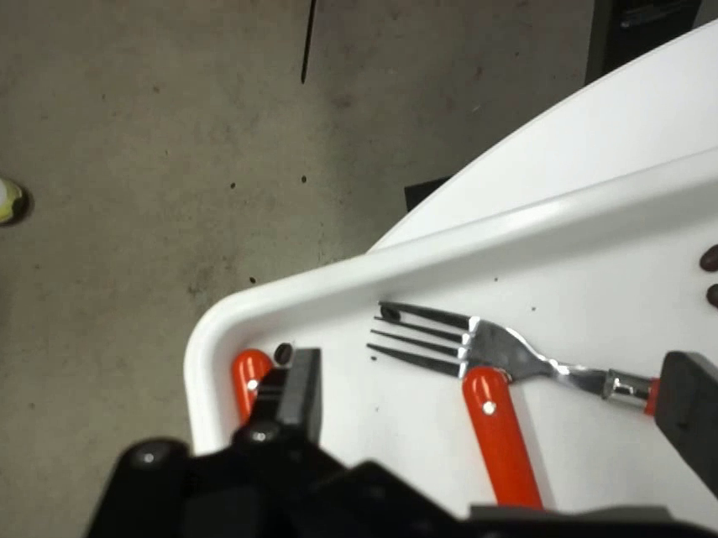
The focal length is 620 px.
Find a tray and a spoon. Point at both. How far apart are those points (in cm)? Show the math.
Tray: at (405, 420), depth ≈ 25.6 cm
Spoon: at (504, 445), depth ≈ 23.5 cm
Gap in the image plane ≈ 3.7 cm
Depth gap = 25.6 − 23.5 = 2.1 cm
Distance = √(gap in the image plane² + depth gap²) = √(3.7² + 2.1²) = 4.3 cm
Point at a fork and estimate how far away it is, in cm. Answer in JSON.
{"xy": [521, 352], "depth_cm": 24.6}
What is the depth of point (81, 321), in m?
1.20
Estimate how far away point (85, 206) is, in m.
1.25
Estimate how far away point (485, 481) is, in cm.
24.3
